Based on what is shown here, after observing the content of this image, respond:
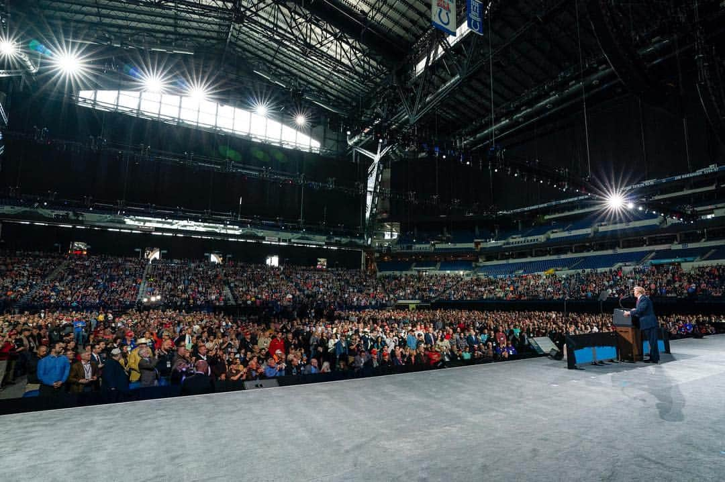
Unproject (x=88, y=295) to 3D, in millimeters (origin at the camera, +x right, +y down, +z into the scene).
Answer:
(-16341, 3268, 20812)

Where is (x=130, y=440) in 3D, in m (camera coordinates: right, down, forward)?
(-2.34, 2.01, 3.52)

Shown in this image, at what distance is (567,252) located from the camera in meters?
38.5

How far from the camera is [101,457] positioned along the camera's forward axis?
10.1ft

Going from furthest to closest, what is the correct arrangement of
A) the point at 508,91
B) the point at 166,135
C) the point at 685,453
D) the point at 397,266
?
the point at 397,266
the point at 166,135
the point at 508,91
the point at 685,453

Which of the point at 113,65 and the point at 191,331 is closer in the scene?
the point at 191,331

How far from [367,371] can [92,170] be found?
3605cm

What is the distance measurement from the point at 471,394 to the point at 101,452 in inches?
178

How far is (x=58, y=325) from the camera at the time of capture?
43.5 feet

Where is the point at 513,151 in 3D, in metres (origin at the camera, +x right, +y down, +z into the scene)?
(16.14, -9.60, 37.31)

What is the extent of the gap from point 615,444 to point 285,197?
38.4m

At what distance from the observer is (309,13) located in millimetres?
20891

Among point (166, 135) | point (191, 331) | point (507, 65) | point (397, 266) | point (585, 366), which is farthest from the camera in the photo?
point (397, 266)

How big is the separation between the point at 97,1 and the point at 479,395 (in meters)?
27.7

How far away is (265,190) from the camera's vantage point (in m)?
38.4

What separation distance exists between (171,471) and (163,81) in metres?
30.0

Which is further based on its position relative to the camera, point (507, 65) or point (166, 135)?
point (166, 135)

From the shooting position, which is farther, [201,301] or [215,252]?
[215,252]

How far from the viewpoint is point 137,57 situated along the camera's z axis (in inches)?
934

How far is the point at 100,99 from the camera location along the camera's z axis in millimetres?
31562

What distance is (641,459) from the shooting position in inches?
110

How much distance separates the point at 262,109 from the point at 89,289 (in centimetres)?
1696

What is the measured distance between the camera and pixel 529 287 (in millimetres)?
30156
